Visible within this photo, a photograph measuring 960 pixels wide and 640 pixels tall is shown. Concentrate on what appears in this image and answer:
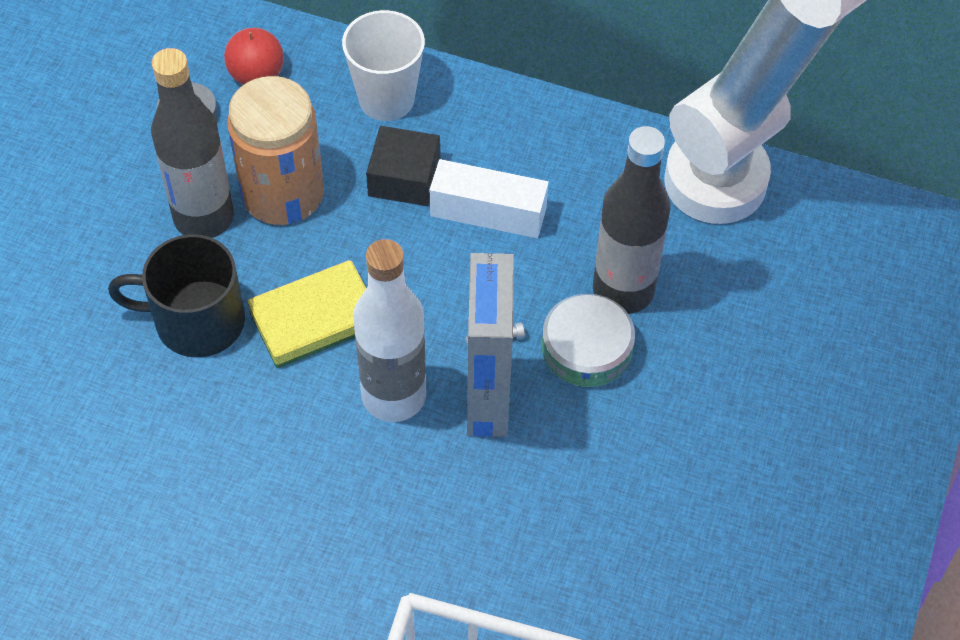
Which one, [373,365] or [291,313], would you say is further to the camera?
[291,313]

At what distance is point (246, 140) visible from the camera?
155.1 centimetres

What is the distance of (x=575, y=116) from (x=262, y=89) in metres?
0.340

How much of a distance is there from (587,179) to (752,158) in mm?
163

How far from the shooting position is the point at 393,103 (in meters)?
1.696

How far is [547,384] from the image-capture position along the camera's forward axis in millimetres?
1569

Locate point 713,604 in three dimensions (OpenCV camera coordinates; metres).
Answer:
(0.201, 0.245, 1.458)

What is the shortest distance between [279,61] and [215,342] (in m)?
0.326

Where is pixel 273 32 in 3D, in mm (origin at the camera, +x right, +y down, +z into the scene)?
(-217, -303, 1785)

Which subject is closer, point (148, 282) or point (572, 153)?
point (148, 282)

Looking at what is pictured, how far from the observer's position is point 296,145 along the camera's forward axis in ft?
5.118

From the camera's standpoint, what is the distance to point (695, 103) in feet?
5.124

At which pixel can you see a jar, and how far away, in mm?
(276, 150), 1555 mm

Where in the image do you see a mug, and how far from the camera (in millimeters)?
(189, 286), 1615 millimeters

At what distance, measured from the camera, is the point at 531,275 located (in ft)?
5.351

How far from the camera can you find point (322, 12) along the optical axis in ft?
7.633

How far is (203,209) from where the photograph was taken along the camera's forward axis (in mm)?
1606

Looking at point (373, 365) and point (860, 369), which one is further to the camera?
point (860, 369)

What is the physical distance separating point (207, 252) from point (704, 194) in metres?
0.478
